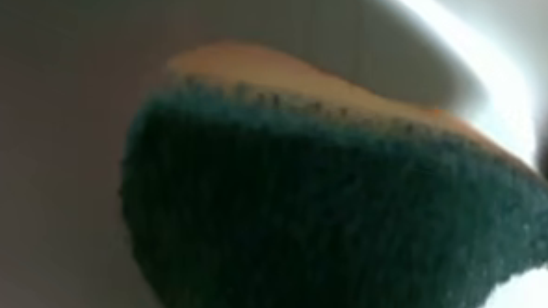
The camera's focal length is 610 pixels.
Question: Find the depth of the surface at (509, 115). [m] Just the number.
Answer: 0.108

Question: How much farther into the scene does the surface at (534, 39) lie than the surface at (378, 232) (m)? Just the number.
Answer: 0.032

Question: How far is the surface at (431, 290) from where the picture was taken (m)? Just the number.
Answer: 0.074

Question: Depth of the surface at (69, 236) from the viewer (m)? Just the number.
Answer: 0.089

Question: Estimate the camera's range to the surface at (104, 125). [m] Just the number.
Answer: 0.087

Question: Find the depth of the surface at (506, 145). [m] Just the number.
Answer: 0.109

